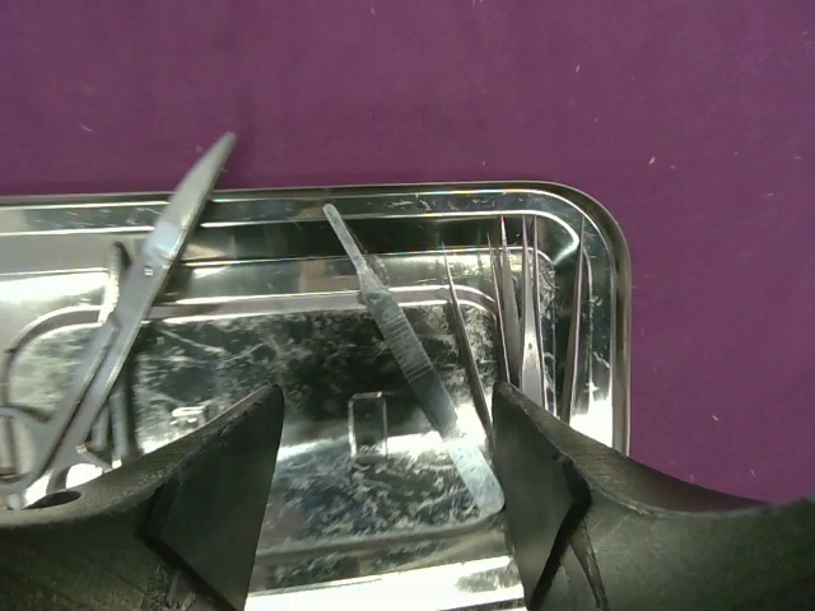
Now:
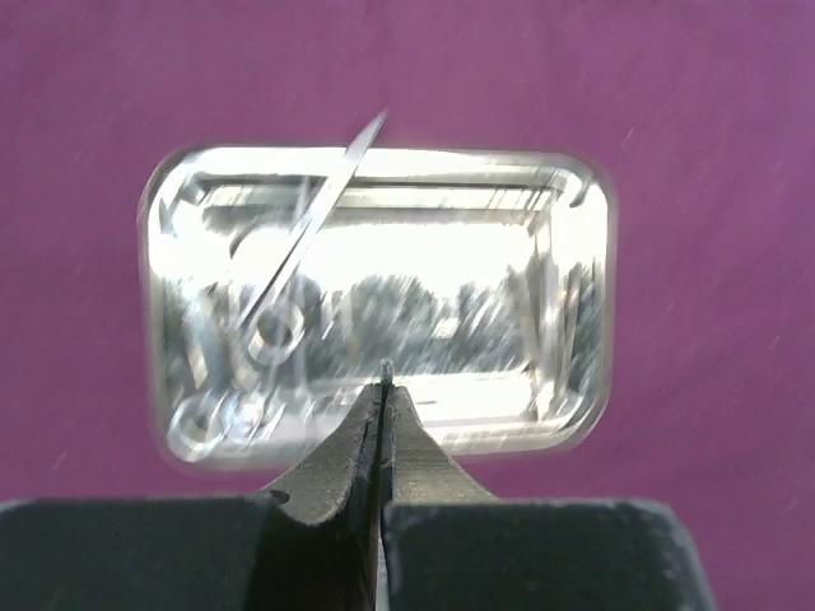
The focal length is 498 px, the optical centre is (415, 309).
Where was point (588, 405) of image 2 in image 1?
hidden
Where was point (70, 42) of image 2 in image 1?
out of view
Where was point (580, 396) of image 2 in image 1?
hidden
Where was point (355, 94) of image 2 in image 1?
[193, 106]
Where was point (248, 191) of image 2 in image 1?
[21, 272]
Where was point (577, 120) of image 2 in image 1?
[566, 135]
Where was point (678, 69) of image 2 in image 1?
[730, 47]
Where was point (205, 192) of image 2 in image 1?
out of view
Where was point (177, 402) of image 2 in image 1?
out of view
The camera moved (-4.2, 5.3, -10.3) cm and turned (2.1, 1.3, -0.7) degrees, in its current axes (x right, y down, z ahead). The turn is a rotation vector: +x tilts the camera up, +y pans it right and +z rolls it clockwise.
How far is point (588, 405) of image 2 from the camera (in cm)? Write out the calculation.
In image 1: hidden, so can't triangulate
Estimated depth ≈ 29.3 cm
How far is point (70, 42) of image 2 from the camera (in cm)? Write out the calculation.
In image 1: out of view, so can't triangulate
Estimated depth ≈ 23.7 cm
